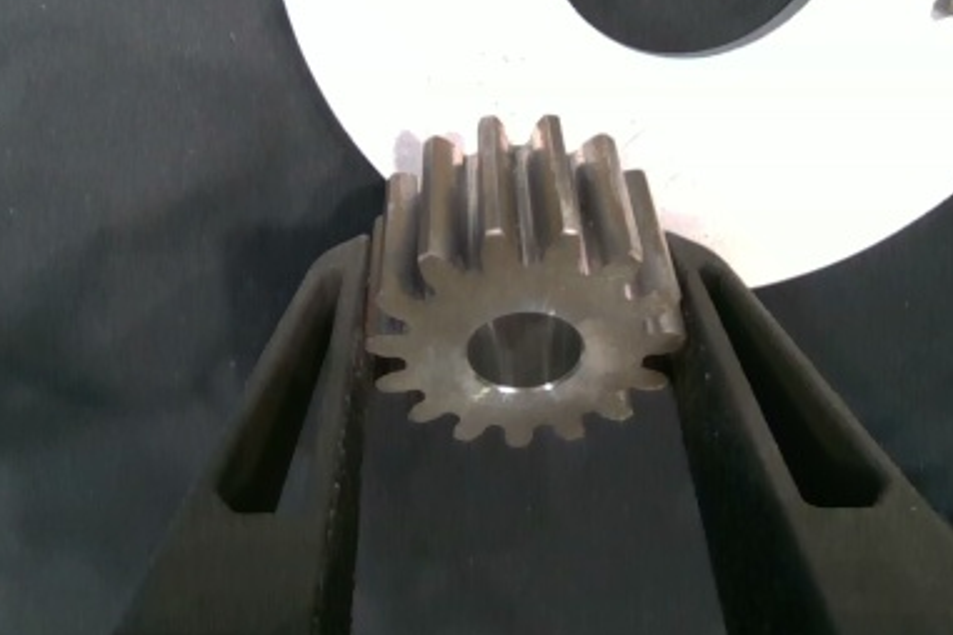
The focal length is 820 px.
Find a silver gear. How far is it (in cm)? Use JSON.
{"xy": [529, 291], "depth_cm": 9.8}
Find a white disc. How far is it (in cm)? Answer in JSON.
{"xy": [806, 133], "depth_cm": 13.9}
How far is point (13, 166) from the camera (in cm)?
15.8
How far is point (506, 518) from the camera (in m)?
0.182
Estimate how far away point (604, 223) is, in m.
0.102
